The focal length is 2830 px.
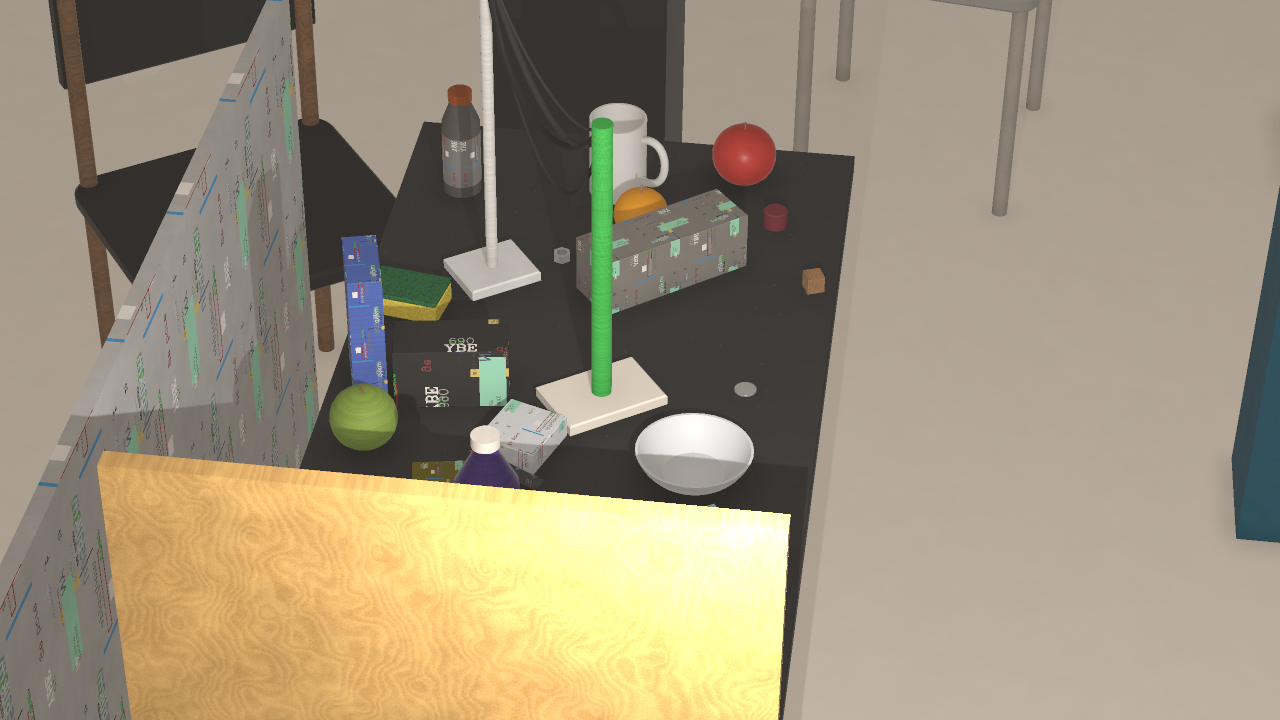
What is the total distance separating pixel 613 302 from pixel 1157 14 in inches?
109.04

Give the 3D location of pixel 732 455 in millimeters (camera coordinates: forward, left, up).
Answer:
(3128, -102, -106)

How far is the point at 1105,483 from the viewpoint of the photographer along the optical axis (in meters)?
4.604

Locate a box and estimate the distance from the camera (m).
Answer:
(669, 249), 3.352 m

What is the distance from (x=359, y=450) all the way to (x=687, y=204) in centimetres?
54.2

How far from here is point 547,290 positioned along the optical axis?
3395 millimetres

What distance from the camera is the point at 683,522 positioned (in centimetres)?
233.4

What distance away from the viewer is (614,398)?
3204mm

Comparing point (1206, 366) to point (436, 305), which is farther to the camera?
point (1206, 366)

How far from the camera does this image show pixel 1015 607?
4363 millimetres

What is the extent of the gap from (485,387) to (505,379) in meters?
0.025

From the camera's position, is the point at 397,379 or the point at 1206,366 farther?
the point at 1206,366

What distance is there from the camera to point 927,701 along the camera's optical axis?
419.6 centimetres

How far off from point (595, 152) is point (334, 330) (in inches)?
77.64

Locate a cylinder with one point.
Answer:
(775, 217)

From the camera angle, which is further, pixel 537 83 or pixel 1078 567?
pixel 537 83

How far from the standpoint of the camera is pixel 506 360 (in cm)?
317.6

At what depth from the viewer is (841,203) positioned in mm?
3551

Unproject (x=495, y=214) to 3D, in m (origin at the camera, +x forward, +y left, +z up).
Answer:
(3.362, 0.172, 0.173)
